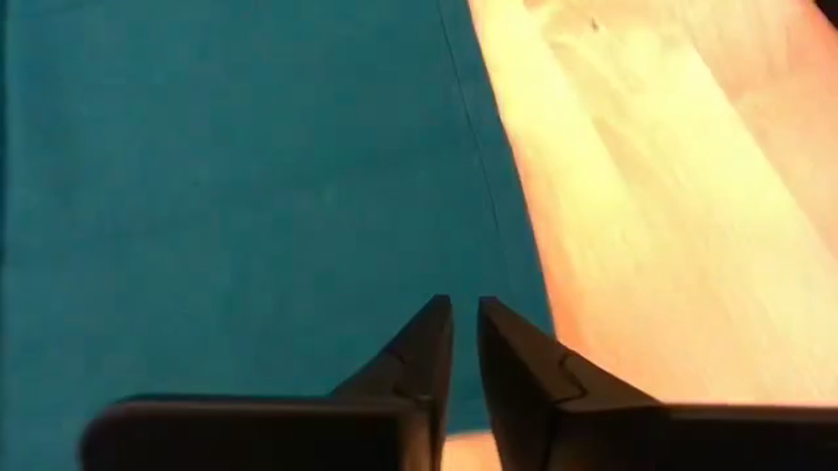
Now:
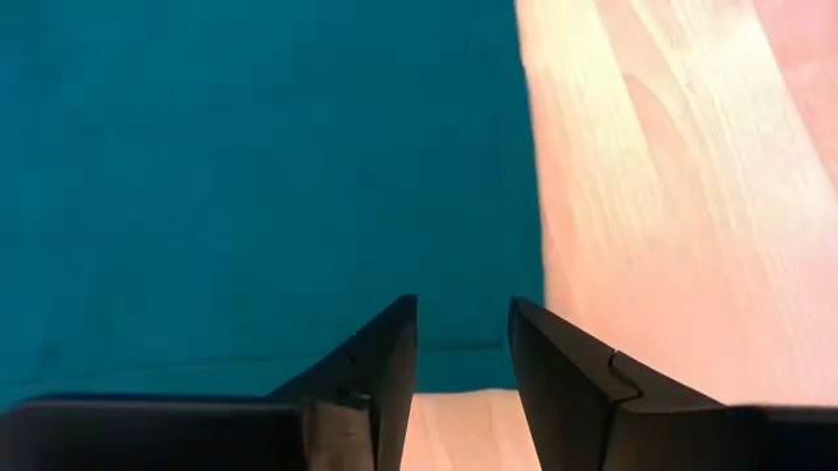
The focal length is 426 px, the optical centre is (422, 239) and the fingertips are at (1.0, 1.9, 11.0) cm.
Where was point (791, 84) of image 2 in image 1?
[742, 113]
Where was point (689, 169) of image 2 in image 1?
[668, 202]
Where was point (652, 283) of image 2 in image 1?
[651, 310]
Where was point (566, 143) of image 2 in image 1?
[554, 193]
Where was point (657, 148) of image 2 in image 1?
[636, 188]
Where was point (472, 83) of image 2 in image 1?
[460, 146]
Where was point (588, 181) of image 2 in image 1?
[579, 225]
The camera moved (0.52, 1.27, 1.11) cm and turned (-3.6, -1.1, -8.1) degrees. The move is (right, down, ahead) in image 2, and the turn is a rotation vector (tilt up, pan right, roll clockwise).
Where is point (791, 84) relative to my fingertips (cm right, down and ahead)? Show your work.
Same point in image 1: (742, 113)
Lens distortion: small
Corrected for the turn = (742, 113) rotated by (3.6, 1.1, 8.1) degrees = (778, 130)
Parallax in y = 130 - 84 = 46 px
Pixels from centre = 130 - 239 = -109 px
Depth = (focal length × move down - pixels from centre × move ahead) / parallax = (426 × 1.27 - (-109) × 1.11) / 46 = (541.02 - (-120.99)) / 46 = 662.01 / 46 = 14.4 cm
Right of the camera ≈ 12.7 cm
Down from the camera ≈ -5.3 cm
Offset = (right, down, depth) - fingertips = (12.7, -5.3, 14.4) - (1.0, 1.9, 11.0) = (11.7, -7.2, 3.4) cm
Between the fingers? no
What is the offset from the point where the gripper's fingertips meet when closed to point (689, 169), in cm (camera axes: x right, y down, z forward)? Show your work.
Same point in image 1: (668, 202)
Lens distortion: small
Corrected for the turn = (668, 202) rotated by (3.6, 1.1, 8.1) degrees = (685, 211)
Parallax in y = 211 - 169 = 42 px
Pixels from centre = 211 - 239 = -28 px
Depth = (focal length × move down - pixels from centre × move ahead) / parallax = (426 × 1.27 - (-28) × 1.11) / 42 = (541.02 - (-31.08)) / 42 = 572.1 / 42 = 13.6 cm
Right of the camera = (x - centre x) × depth / focal length = (689 - 422) × 13.6 / 426 = 8.5 cm
Down from the camera = (y - centre y) × depth / focal length = (169 - 239) × 13.6 / 426 = -2.2 cm
Offset = (right, down, depth) - fingertips = (8.5, -2.2, 13.6) - (1.0, 1.9, 11.0) = (7.5, -4.1, 2.6) cm
Between the fingers? no
